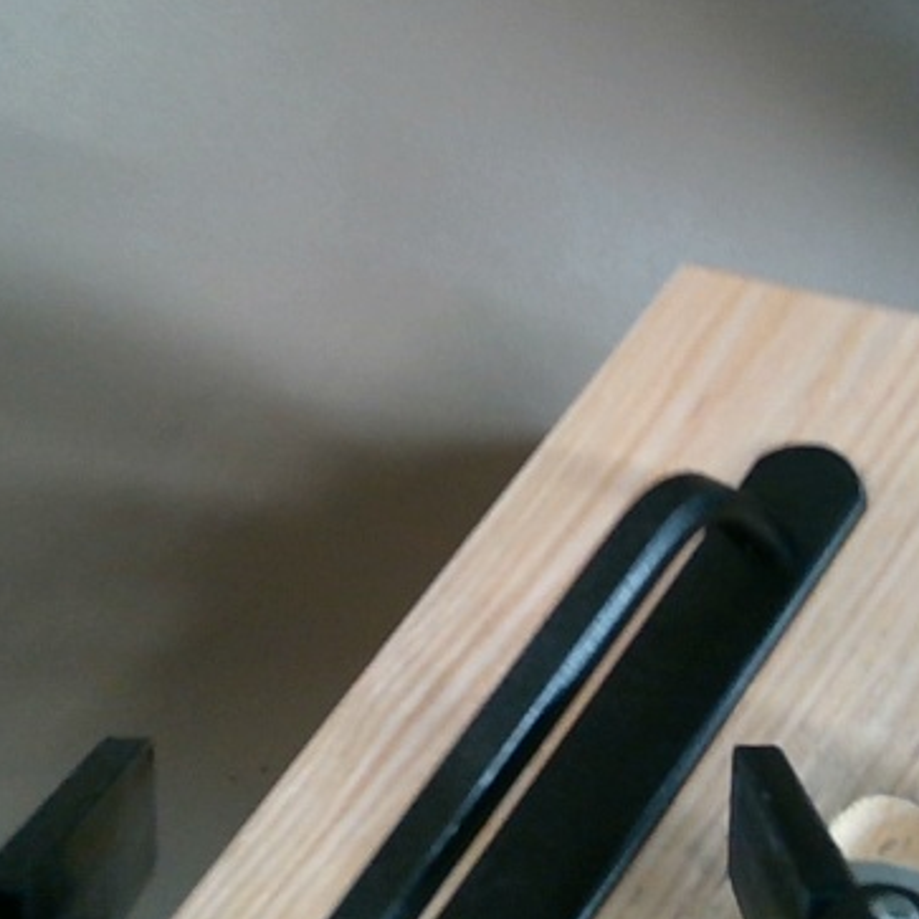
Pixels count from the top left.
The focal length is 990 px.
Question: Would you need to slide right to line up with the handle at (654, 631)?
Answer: Yes

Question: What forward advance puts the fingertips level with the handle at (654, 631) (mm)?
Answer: 14 mm

